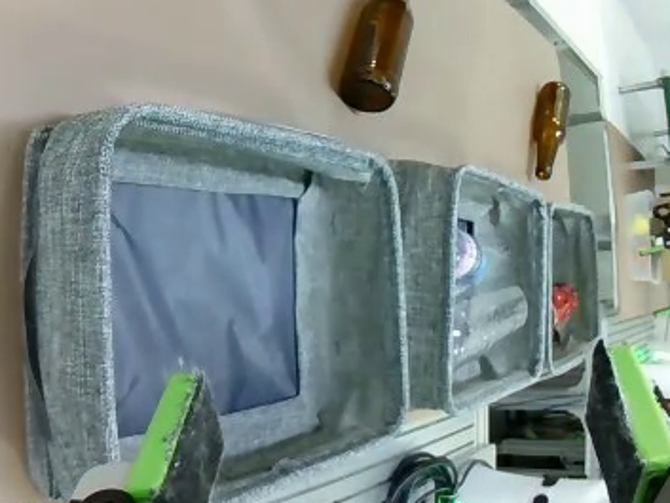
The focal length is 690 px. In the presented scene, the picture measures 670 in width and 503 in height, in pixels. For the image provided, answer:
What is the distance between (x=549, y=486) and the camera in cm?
100.0

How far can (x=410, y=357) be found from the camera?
1.914 feet

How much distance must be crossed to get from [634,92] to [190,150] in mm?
2108

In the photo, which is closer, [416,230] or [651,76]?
[416,230]

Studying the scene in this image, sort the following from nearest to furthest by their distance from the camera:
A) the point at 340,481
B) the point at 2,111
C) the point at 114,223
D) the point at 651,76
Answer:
the point at 2,111 < the point at 114,223 < the point at 340,481 < the point at 651,76

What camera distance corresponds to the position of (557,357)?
0.962 m

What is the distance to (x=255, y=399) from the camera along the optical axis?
0.508 m

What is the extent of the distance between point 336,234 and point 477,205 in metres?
0.284

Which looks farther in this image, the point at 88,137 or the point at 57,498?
the point at 57,498

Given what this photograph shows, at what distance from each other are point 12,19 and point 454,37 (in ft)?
2.042

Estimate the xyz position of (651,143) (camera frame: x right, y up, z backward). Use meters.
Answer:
(1.108, 0.356, -2.206)

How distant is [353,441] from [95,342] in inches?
10.09

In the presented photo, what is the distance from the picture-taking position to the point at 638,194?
2.069 m

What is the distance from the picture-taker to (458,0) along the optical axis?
0.877 metres

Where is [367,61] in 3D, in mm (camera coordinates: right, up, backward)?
(31, 173, -614)

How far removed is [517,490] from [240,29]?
0.821 metres

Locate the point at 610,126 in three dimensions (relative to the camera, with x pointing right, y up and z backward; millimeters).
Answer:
(840, 365, -1955)

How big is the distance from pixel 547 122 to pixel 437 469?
0.567 metres

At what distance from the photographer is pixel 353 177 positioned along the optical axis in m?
0.539

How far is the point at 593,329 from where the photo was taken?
1.069 m

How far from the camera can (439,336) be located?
1.877 feet

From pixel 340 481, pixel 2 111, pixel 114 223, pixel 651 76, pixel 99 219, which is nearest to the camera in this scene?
pixel 99 219

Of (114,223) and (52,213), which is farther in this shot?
(114,223)
